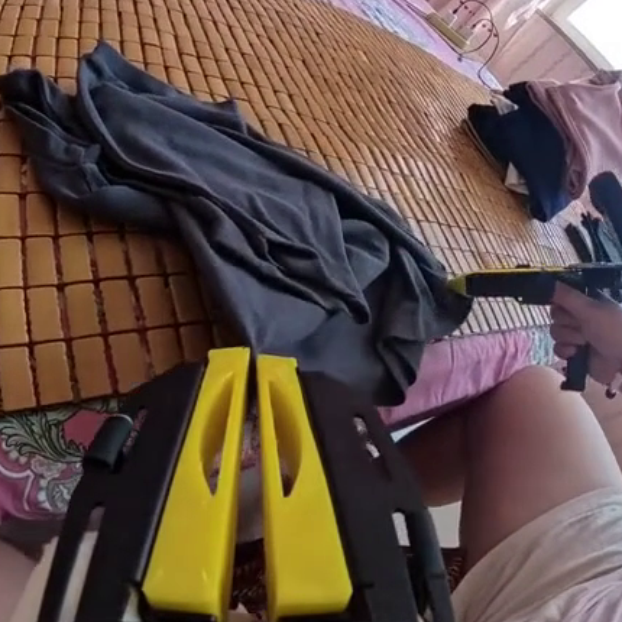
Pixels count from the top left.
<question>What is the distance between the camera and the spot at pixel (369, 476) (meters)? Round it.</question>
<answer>Around 0.08 meters.</answer>
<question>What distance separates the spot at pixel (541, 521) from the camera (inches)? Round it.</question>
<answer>Approximately 11 inches.</answer>
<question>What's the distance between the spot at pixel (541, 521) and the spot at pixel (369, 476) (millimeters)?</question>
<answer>About 311 millimeters, straight-line.</answer>
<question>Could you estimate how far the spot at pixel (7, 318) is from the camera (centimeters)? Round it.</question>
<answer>It's about 18 centimeters away.</answer>
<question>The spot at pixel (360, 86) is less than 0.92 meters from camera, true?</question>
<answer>yes</answer>
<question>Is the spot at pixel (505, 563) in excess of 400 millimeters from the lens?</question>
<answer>no</answer>
